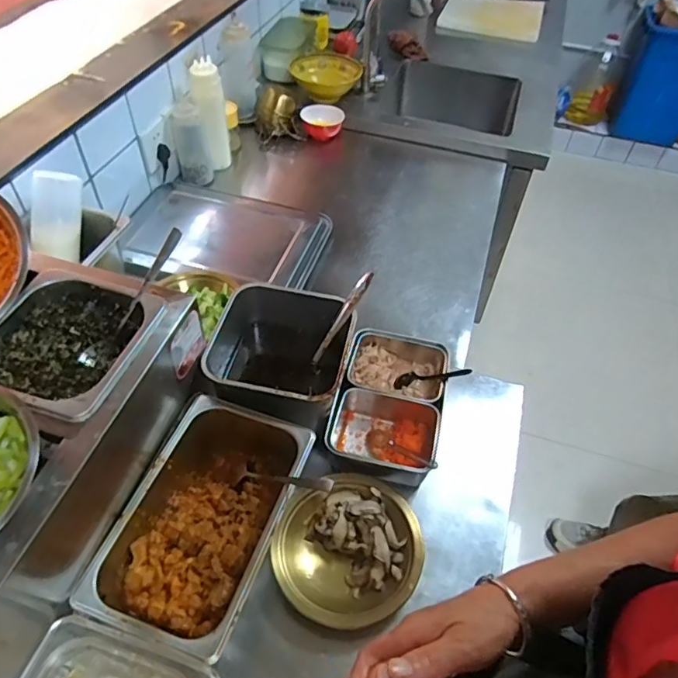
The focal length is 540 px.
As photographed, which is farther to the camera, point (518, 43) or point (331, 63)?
point (518, 43)

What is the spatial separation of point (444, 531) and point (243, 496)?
25.5 centimetres

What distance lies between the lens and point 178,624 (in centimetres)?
56.4

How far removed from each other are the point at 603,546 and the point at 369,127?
1.183 m

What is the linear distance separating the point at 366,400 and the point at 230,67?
2.964 feet

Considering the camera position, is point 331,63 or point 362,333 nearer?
point 362,333

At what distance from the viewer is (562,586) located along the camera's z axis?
39.5 centimetres

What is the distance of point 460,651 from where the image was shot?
35.8cm

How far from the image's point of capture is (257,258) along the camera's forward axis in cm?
100.0

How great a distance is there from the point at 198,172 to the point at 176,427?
0.700 m

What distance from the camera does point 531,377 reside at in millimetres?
1801

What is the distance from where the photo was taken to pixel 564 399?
1.780 m

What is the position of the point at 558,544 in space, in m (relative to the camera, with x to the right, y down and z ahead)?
(0.570, 0.533, 1.399)

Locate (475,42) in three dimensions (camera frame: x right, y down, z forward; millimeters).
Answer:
(445, -969, 1745)

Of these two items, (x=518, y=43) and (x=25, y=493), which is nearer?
(x=25, y=493)

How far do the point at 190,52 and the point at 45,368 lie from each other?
0.830 m

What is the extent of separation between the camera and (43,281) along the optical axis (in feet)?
2.020

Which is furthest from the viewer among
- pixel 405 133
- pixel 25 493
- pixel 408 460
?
pixel 405 133

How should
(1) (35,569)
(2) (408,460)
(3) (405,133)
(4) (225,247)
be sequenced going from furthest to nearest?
(3) (405,133) → (4) (225,247) → (2) (408,460) → (1) (35,569)

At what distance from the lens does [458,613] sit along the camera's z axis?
15.02 inches

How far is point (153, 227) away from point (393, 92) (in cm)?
77.9

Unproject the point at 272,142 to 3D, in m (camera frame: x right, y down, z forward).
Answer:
(-0.162, -0.480, 1.310)

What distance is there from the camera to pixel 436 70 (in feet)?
5.023
